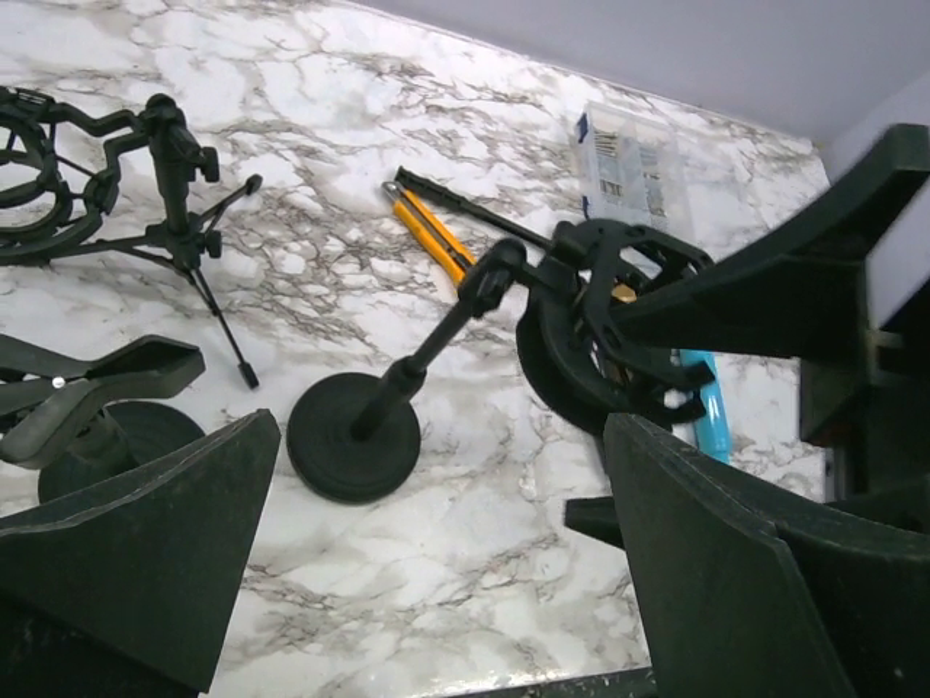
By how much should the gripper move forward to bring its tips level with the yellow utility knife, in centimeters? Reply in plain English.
37.3 centimeters in the pointing direction.

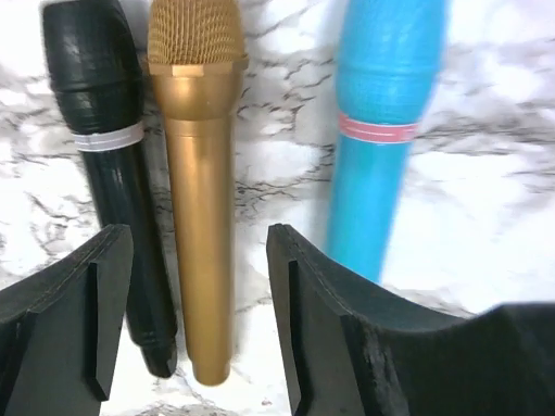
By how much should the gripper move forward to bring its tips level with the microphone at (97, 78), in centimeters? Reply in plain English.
8.0 centimeters in the pointing direction.

